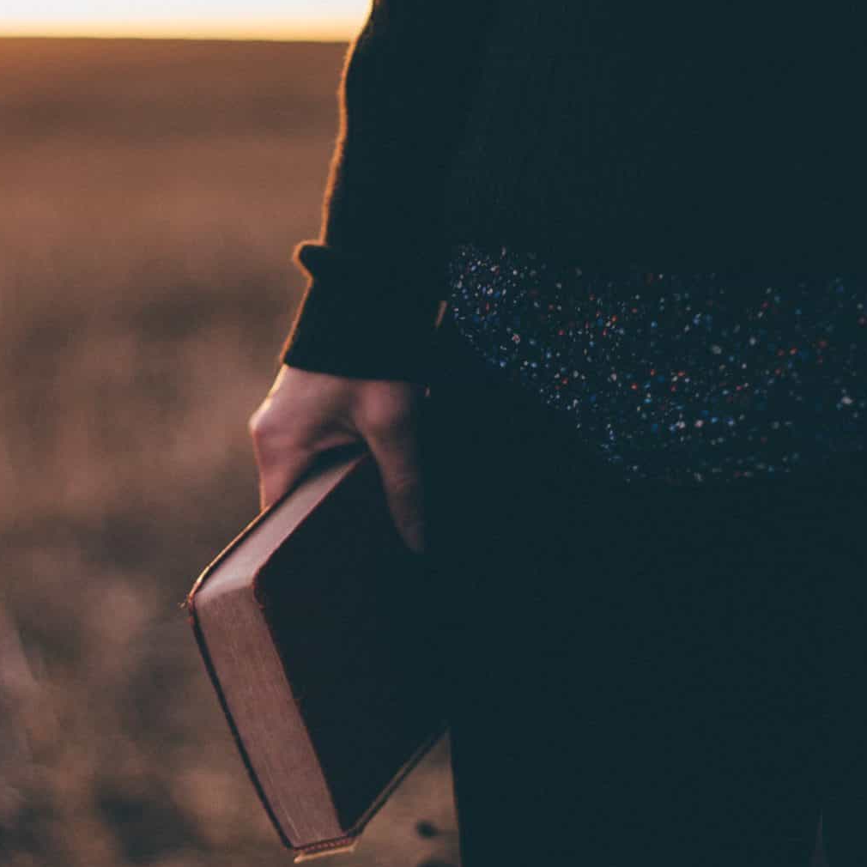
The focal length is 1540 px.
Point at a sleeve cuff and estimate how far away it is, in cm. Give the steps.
Pixel: (360, 320)
Edges: (300, 300), (433, 344)
Span in pixels = √((433 - 300)² + (344 - 300)²) = 140 px
Actual span ≈ 7.0 cm
Distance from the camera = focal length × actual span / span in pixels = 1540 × 7.0 / 140 = 77.0 cm
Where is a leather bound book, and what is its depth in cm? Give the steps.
Pixel: (321, 651)
Edges: (317, 467), (330, 850)
Span in pixels = √((330 - 317)² + (850 - 467)²) = 383 px
Actual span ≈ 19.0 cm
Distance from the camera = focal length × actual span / span in pixels = 1540 × 19.0 / 383 = 76.4 cm
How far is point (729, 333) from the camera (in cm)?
61.2
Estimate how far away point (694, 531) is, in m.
0.65
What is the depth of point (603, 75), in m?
0.62
